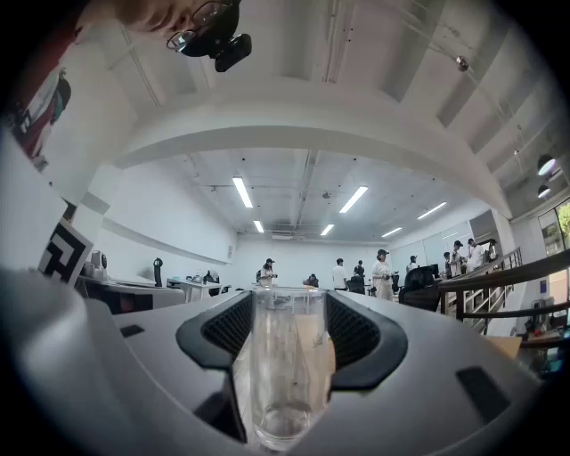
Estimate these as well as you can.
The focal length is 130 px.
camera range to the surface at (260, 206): 4.67 m
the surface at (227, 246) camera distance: 5.48 m
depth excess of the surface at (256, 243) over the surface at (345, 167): 3.29 m
